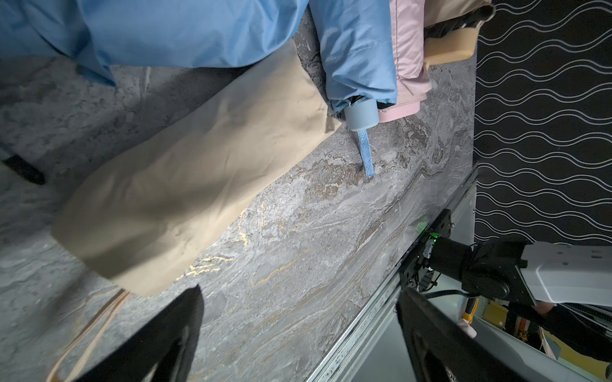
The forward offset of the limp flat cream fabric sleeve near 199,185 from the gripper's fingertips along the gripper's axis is 4 centimetres.
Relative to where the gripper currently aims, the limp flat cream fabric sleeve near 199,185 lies 6 centimetres to the left and 3 centimetres up.
